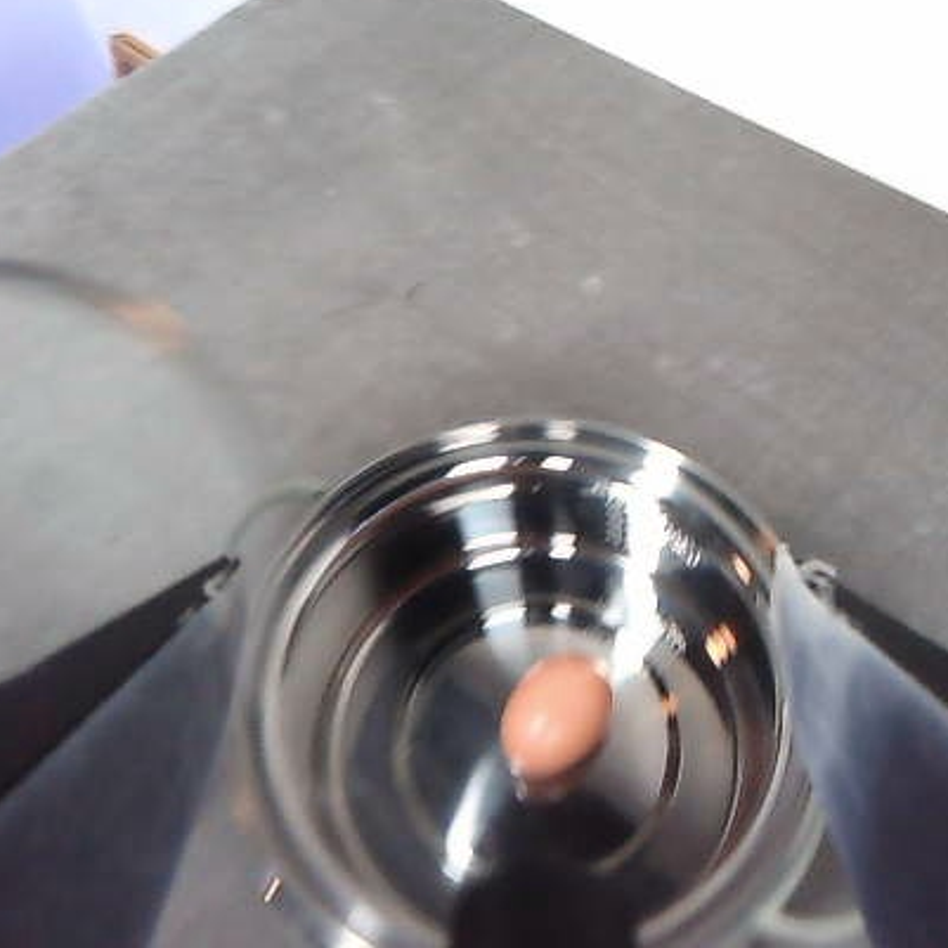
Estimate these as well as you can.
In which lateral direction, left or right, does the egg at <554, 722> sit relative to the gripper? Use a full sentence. To grasp the egg at <554, 722>, the jaws have to slide right.
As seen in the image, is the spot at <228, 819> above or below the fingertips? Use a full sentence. The spot at <228, 819> appears below the fingertips in the image.
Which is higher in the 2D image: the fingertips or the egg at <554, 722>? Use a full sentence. The fingertips are higher in the 2D image.
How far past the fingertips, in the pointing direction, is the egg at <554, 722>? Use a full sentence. Measured along the approach axis, the fingertips are short of the egg at <554, 722> by 249 mm.
